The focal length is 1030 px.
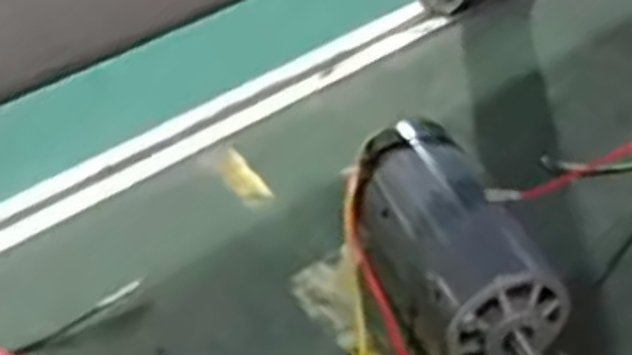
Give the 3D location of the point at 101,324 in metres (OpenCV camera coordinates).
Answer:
(-0.118, 0.082, 0.593)

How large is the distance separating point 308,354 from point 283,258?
0.079 m

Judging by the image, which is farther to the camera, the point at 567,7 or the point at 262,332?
the point at 567,7

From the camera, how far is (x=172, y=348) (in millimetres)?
583

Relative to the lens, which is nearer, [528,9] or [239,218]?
[239,218]

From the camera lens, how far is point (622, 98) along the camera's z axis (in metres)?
0.706

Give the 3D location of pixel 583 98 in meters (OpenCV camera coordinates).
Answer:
(0.182, -0.055, 0.696)

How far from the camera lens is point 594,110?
0.693m

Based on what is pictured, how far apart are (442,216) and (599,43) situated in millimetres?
263

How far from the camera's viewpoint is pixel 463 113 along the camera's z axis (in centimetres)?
72.4

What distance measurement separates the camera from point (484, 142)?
2.233 feet

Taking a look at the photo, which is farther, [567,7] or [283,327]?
[567,7]

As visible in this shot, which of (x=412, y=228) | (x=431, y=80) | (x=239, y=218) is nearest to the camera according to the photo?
(x=412, y=228)

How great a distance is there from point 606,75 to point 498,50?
90mm

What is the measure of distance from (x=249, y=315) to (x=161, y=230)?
8.9cm

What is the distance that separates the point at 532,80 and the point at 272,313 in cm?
25.9

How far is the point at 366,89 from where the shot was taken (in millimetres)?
720

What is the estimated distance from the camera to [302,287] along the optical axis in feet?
1.983

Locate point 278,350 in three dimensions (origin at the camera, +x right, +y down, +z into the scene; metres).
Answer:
(-0.021, 0.095, 0.570)

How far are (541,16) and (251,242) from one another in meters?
0.337

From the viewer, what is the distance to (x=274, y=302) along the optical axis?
0.596 m

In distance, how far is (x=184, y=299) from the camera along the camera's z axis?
60.5 cm

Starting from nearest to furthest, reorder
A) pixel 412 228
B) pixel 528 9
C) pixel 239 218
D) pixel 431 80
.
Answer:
pixel 412 228
pixel 239 218
pixel 431 80
pixel 528 9
